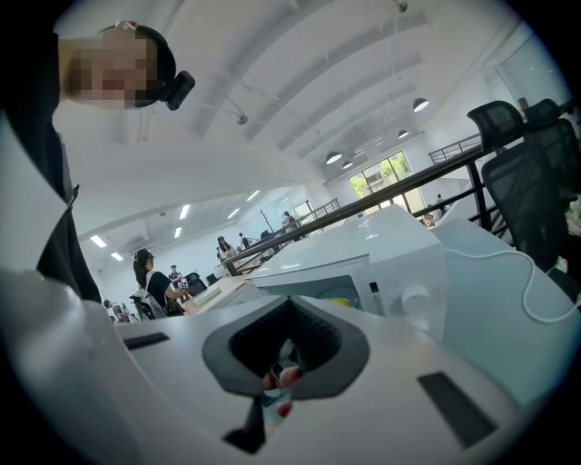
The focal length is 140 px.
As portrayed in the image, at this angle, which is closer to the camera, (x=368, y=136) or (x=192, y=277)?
(x=192, y=277)

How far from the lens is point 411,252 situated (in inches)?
5.37

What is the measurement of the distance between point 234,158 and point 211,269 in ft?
12.804

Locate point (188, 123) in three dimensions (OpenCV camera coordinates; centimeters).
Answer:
(-200.2, -207.9, 190.6)

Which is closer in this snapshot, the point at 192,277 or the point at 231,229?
the point at 192,277

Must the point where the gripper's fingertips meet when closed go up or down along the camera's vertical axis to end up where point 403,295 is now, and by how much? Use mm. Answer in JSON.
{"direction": "down", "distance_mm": 37}

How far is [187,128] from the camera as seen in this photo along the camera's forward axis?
2.003 meters

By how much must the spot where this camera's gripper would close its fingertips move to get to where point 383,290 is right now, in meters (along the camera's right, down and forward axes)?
(0.143, 0.036, 0.065)

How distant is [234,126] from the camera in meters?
2.719

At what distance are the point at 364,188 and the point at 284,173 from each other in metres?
3.648

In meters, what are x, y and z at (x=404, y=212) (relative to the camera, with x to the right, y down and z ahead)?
(0.263, -0.039, 0.266)

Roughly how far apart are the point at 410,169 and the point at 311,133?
458.2cm

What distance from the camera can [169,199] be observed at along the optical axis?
1703 mm

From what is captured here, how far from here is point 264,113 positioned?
2862 mm

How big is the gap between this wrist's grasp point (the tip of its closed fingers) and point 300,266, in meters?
0.182

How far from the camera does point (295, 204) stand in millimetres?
5267

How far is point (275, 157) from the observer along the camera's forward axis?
164.12 inches

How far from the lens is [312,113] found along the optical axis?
3.382m

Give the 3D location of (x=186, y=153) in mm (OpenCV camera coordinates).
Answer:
(-1997, -1464, 2059)

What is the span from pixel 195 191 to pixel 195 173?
391 mm

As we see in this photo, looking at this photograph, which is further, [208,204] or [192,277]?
[208,204]

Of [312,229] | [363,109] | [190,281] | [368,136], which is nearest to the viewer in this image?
[312,229]

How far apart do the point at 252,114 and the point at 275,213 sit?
334.3cm

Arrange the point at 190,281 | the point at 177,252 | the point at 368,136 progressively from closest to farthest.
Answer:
the point at 190,281 → the point at 177,252 → the point at 368,136

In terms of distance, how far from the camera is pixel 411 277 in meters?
0.140

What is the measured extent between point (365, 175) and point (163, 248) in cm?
859.4

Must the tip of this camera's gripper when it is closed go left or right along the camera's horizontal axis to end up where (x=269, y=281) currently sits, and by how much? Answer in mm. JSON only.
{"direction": "left", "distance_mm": 50}
